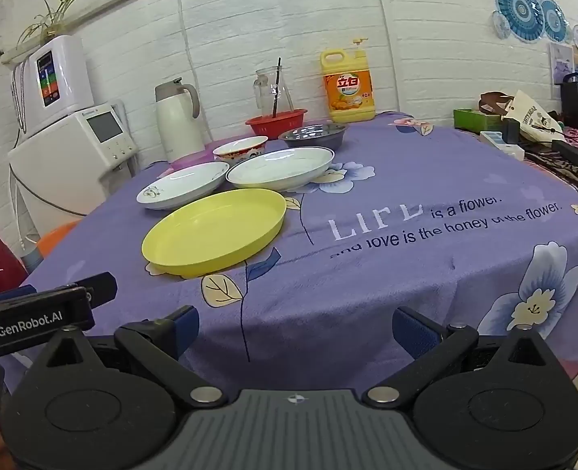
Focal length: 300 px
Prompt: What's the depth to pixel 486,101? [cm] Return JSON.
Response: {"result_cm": 77.3}

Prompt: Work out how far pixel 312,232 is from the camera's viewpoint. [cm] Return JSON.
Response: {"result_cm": 30.7}

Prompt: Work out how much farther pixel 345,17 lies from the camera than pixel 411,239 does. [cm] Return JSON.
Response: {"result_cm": 52.3}

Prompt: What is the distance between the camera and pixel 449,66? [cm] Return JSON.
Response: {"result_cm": 84.3}

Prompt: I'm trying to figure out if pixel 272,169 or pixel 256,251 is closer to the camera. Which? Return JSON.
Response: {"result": "pixel 256,251"}

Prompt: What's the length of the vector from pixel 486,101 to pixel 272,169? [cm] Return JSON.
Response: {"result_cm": 80.2}

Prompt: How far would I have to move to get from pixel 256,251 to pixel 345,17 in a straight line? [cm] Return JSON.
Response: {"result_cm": 89.5}

